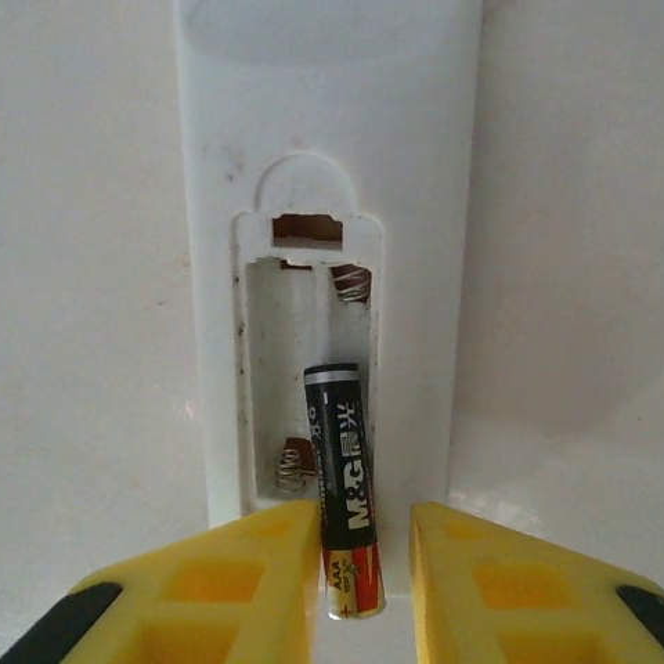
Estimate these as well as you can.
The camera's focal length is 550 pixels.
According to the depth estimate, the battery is 9.5 centimeters from the camera.
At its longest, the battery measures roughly 4.5 centimeters.
